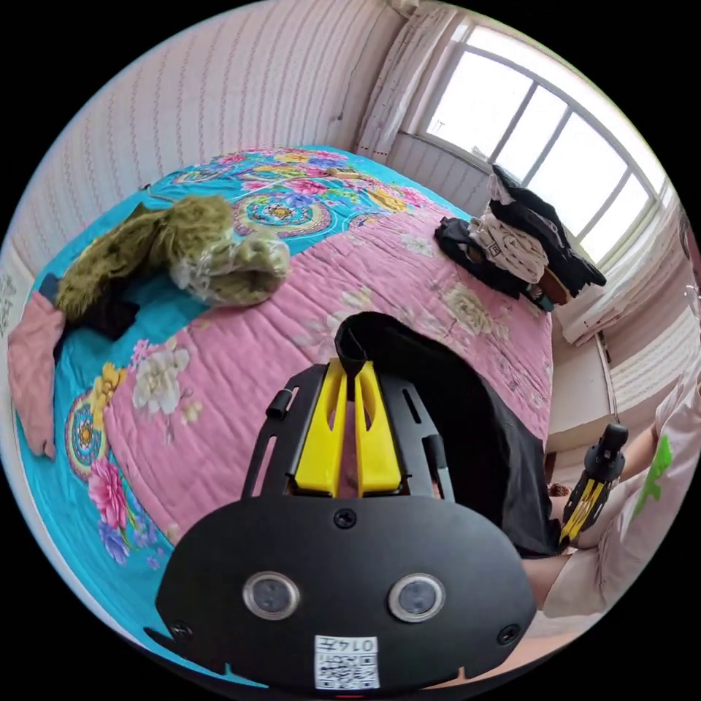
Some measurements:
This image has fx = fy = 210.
Operator: Figure out whether the point at column 324, row 177 or the point at column 234, row 519 is nearer the camera.
Robot: Going with the point at column 234, row 519.
Operator: What's the camera's distance to the point at column 244, row 381? I need it in centimetres.
Robot: The point at column 244, row 381 sits about 26.2cm away.
Operator: Between the point at column 198, row 256 and the point at column 529, row 352, which is nearer the lens?
Robot: Looks like the point at column 198, row 256.
Operator: I'm checking: the point at column 331, row 267 further than 20cm from the camera?
Robot: yep
Operator: Measure the straight-line distance from the point at column 324, row 177 to the point at column 244, row 381. I need it in centimetres.
Robot: 87.1cm
Operator: Find the distance between the point at column 234, row 519 and the point at column 198, row 256. I need it in centimetres.
Robot: I get 39.6cm.
Operator: Given 76cm, is the point at column 526, row 368 nearer the camera than that?
Robot: yep
